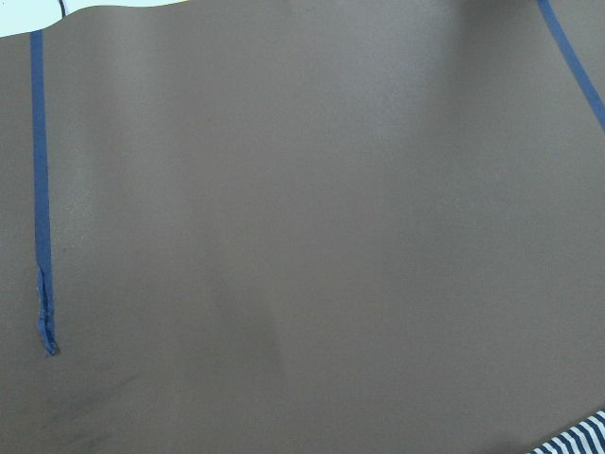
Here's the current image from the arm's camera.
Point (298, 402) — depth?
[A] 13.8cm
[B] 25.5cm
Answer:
B
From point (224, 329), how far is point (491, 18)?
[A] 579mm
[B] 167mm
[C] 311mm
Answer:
C
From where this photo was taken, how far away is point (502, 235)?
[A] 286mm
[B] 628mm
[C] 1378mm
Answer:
A
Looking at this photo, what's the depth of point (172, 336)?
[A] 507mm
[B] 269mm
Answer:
B
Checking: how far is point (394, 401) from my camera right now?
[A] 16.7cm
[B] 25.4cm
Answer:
B
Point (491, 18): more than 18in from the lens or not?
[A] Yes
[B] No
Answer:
B
